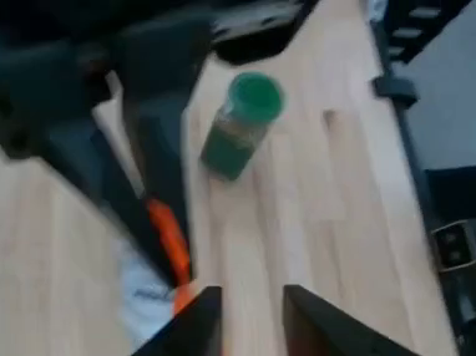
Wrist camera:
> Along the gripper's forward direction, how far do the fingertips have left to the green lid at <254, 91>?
Around 8.8 inches.
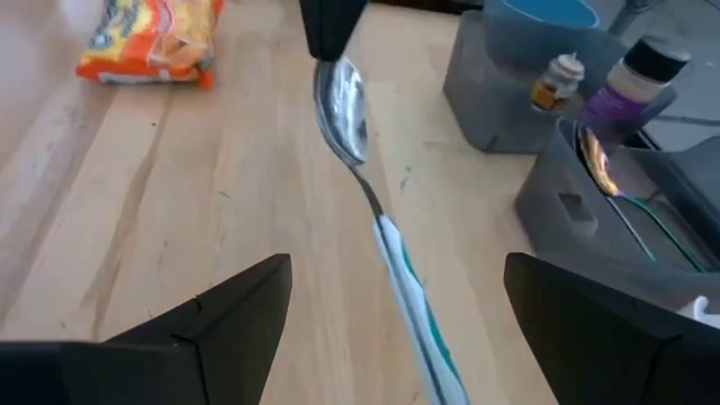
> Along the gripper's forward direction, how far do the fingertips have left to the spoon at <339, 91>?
Around 1.9 inches.
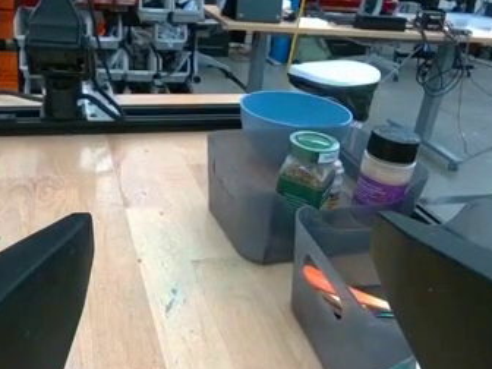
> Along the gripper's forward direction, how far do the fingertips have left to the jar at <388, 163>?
Around 12.2 inches.
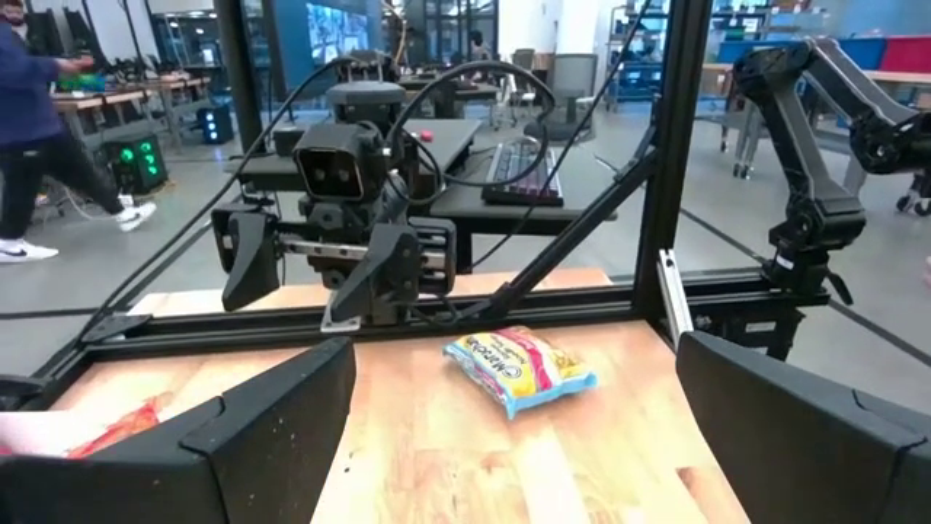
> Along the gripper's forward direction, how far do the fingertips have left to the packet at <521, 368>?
Around 12.9 inches.
